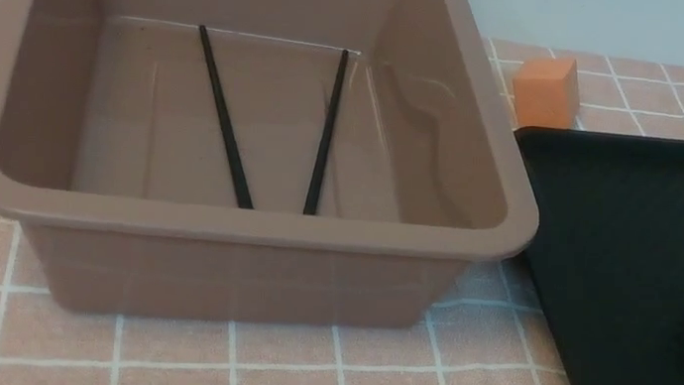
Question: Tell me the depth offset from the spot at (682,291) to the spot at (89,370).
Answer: -10.7 centimeters

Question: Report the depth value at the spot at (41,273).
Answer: 41.9 centimeters

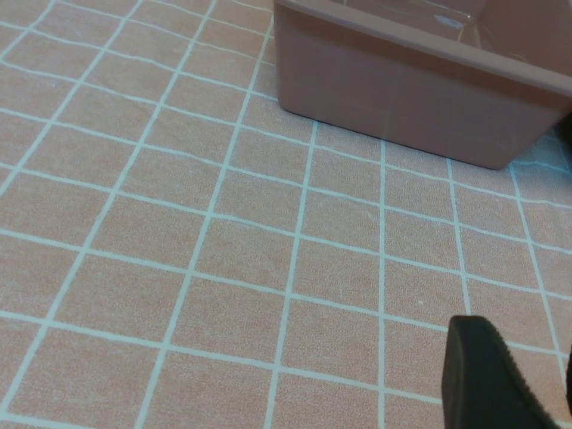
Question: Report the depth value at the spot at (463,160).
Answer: 36.5 centimeters

